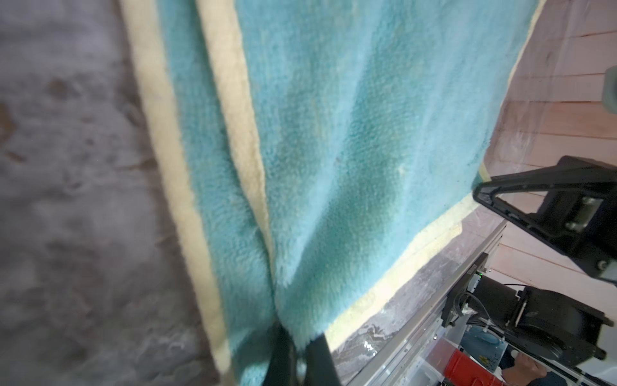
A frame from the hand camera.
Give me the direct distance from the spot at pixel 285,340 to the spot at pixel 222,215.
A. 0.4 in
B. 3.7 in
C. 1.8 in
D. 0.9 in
C. 1.8 in

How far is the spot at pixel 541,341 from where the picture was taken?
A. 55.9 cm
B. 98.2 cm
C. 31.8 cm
C. 31.8 cm

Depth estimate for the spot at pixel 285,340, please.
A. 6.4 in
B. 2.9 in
B. 2.9 in

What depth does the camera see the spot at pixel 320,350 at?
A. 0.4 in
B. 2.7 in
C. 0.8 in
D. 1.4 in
B. 2.7 in

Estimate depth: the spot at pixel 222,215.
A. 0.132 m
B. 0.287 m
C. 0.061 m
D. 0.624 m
C. 0.061 m

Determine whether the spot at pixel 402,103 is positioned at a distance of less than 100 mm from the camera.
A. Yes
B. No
A. Yes

